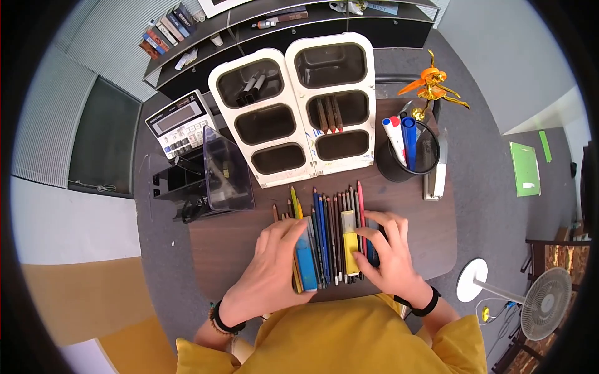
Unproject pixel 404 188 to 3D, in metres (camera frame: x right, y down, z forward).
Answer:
(0.197, -0.002, 0.341)

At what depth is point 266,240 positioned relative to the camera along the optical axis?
271mm

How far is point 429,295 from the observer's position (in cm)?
27.1

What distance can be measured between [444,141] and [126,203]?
2397mm

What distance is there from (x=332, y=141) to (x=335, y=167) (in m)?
0.044

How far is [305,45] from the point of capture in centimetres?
17.0

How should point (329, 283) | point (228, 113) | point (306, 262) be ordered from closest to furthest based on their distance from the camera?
point (228, 113) < point (306, 262) < point (329, 283)

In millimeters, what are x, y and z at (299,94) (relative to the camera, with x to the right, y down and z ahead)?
(-6, -120, 222)

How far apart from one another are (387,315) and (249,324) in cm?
39.6

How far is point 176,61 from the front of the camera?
3.172 feet

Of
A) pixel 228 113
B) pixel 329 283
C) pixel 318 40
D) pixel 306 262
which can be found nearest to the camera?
pixel 318 40

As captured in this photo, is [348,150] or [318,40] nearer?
[318,40]

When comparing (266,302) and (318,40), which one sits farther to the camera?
(266,302)

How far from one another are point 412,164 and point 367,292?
256 mm

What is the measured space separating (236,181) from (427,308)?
1.545ft

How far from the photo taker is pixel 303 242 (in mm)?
299

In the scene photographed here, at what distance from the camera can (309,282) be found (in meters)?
0.295

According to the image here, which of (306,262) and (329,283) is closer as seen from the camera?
(306,262)

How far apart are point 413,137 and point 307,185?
0.208m

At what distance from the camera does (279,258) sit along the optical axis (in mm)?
255

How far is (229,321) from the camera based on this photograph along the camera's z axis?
0.239m

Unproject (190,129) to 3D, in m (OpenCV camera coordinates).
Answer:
(-0.232, -0.122, 0.329)

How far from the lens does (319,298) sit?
0.331m
